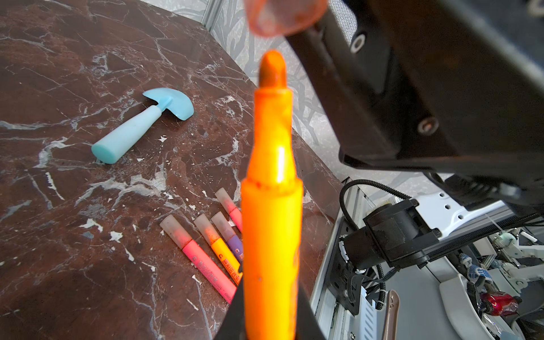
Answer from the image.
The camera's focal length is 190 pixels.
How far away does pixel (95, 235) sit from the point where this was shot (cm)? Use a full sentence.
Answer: From the lens, pixel (95, 235) is about 17.8 cm away.
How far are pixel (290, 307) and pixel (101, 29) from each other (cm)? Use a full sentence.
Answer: Measured point to point, pixel (290, 307) and pixel (101, 29) are 49.6 cm apart.
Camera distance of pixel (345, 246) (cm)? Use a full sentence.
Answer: The estimated depth of pixel (345, 246) from the camera is 36.4 cm.
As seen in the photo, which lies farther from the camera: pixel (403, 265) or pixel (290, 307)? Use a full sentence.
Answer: Between pixel (290, 307) and pixel (403, 265), the one that lies farther from the camera is pixel (403, 265).
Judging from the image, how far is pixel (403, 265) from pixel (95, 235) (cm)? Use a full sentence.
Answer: Pixel (95, 235) lies at a distance from pixel (403, 265) of about 39.0 cm.
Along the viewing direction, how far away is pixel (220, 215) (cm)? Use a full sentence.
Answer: Looking through the camera, pixel (220, 215) is about 25.4 cm away.
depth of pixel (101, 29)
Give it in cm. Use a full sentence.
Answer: Pixel (101, 29) sits 33.8 cm from the camera.
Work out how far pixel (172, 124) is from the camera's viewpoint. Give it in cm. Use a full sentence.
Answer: The photo places pixel (172, 124) at a depth of 31.2 cm.
